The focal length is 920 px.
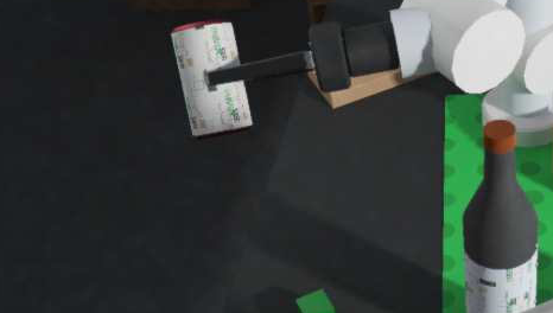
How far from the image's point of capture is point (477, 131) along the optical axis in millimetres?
1315

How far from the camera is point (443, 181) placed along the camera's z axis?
4.088 ft

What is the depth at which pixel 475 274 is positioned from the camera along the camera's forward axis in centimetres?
93.2

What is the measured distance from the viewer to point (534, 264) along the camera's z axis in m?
0.927

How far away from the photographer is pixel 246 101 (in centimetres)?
101.6

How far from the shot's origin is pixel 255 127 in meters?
2.620

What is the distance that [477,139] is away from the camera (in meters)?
1.301

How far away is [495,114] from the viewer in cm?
128.2
